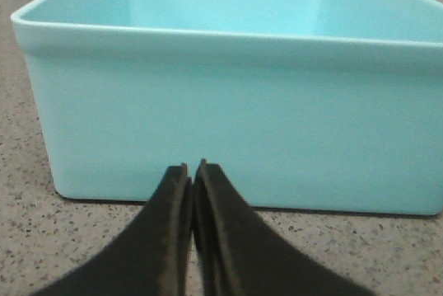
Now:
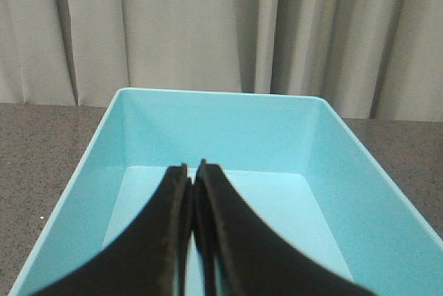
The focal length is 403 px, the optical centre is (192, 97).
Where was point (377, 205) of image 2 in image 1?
[386, 19]
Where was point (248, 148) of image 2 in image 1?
[253, 16]
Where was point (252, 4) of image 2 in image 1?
out of view
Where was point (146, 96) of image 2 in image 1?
out of view
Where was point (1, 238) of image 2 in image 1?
[4, 75]
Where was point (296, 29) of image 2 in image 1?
out of view
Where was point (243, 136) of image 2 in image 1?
[248, 2]
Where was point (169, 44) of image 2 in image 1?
out of view
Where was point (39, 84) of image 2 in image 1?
out of view
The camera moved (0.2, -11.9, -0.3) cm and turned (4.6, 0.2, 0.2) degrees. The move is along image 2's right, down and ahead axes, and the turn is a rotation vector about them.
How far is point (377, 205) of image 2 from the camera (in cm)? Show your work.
Same point in image 1: (386, 19)
Lens distortion: small
Corrected for the turn = (386, 19) rotated by (-4.6, -0.2, -0.2) degrees = (382, 52)
Shift in y = 52 - 205 = -153 px
Pixels from centre = 52 - 97 = -45 px
Depth = (focal length × move down - pixels from centre × move ahead) / shift = (403 × (-11.9) - (-45) × (-0.3)) / (-153) = (-4795.7 - 13.5) / (-153) = -4809.2 / (-153) = 31.4 cm
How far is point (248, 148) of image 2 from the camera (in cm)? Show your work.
Same point in image 1: (253, 16)
Lens distortion: small
Corrected for the turn = (253, 16) rotated by (-4.6, -0.2, -0.2) degrees = (251, 49)
Shift in y = 49 - 148 = -99 px
Pixels from centre = 49 - 97 = -48 px
Depth = (focal length × move down - pixels from centre × move ahead) / shift = (403 × (-11.9) - (-48) × (-0.3)) / (-99) = (-4795.7 - 14.4) / (-99) = -4810.1 / (-99) = 48.6 cm
